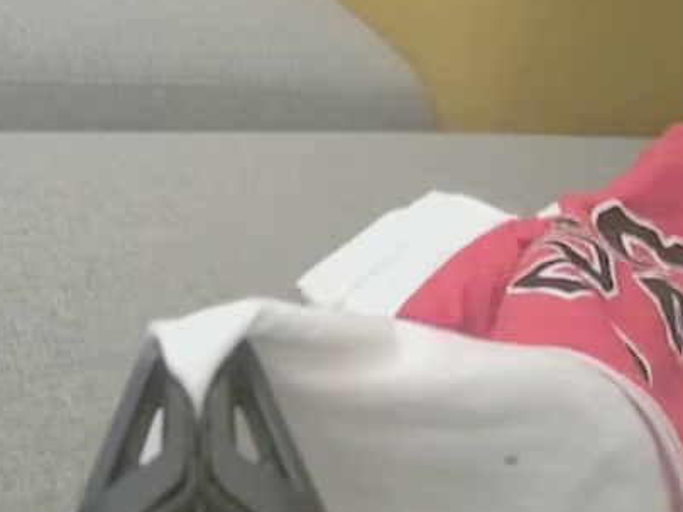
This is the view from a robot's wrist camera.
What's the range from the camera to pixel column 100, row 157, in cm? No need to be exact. 38 centimeters.
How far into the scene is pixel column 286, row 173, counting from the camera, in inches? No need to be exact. 16 inches.
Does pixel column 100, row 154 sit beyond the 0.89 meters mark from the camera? No.
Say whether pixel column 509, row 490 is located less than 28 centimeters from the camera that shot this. Yes.
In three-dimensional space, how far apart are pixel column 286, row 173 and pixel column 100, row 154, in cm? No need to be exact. 9 centimeters.
